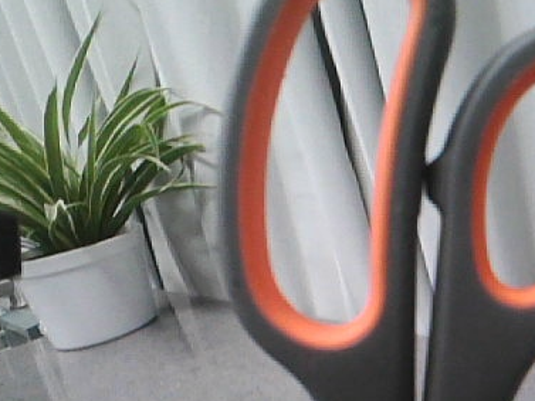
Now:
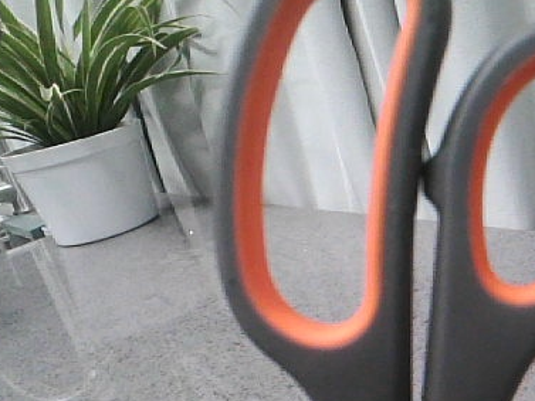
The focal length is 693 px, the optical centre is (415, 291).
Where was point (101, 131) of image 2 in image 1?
[102, 239]
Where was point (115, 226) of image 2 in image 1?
[113, 329]
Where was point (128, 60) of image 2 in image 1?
[132, 169]
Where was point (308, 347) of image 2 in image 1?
moved
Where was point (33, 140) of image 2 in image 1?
[36, 248]
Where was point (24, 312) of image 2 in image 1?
out of view
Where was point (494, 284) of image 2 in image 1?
moved
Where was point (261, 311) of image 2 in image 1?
moved
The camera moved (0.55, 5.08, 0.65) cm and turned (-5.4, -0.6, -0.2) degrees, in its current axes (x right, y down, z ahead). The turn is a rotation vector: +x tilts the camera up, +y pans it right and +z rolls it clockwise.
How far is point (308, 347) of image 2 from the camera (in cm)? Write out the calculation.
In image 1: it moved, so can't triangulate
Estimated depth ≈ 10.2 cm
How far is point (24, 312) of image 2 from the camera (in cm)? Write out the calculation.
In image 1: out of view, so can't triangulate
Estimated depth ≈ 70.6 cm
